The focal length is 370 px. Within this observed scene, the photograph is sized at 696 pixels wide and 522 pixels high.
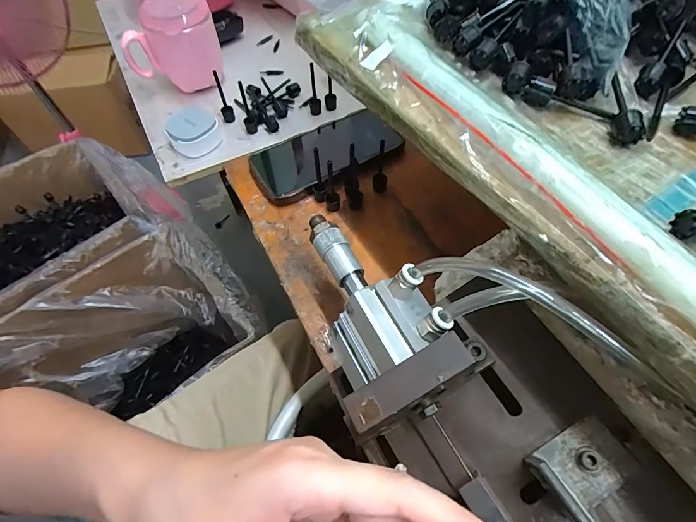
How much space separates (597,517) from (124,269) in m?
0.757

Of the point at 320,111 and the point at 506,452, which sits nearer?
the point at 506,452

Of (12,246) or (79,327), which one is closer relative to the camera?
(79,327)

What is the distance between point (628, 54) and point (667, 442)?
0.258 metres

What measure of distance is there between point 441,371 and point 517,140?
13.0 centimetres

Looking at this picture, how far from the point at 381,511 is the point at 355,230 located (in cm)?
26.5

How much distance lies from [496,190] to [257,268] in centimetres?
91.4

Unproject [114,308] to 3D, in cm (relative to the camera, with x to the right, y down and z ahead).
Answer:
(-44.2, 9.0, 70.4)

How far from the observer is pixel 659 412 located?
0.225 m

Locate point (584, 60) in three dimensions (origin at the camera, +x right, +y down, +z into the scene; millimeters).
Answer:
(155, -131, 243)

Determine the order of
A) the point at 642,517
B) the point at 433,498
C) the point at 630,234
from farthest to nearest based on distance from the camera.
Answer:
the point at 642,517
the point at 630,234
the point at 433,498

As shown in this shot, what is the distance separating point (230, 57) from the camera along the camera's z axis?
0.527 metres

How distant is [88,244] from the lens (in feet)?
2.254

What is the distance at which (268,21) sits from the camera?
1.916 feet

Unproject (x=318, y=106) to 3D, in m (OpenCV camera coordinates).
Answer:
(-0.038, -0.193, 0.465)

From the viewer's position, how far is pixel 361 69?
0.879ft

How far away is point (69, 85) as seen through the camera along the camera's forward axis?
3.911 ft

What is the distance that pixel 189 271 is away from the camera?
2.329 ft

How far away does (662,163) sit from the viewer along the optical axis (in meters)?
0.211

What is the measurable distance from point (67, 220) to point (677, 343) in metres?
1.032

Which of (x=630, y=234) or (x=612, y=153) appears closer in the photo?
(x=630, y=234)

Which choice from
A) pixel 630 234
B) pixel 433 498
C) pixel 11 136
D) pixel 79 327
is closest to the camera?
pixel 433 498

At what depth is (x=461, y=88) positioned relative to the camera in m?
0.231
